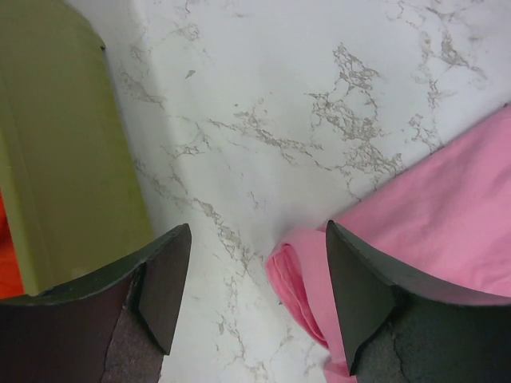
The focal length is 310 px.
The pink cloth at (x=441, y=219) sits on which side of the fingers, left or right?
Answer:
right
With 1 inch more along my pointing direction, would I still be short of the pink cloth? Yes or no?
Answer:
yes
